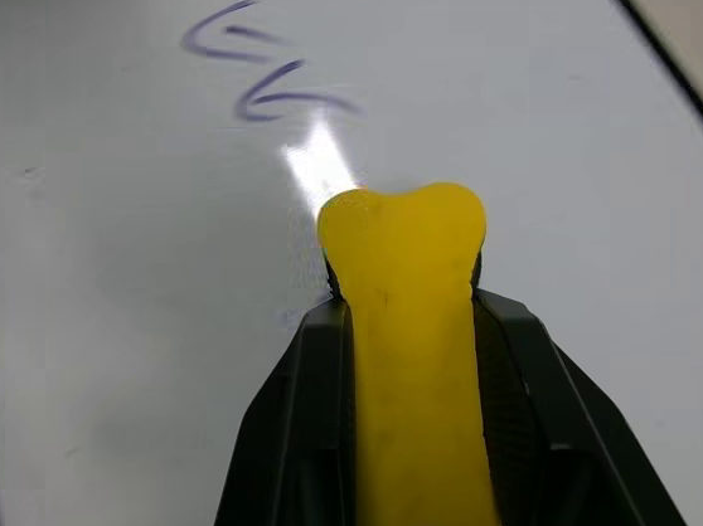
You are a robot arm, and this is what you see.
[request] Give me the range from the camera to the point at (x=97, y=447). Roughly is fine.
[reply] 11cm.
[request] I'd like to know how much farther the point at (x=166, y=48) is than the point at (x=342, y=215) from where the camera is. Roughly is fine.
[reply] 4cm.
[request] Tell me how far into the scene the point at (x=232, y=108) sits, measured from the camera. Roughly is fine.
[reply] 14cm.
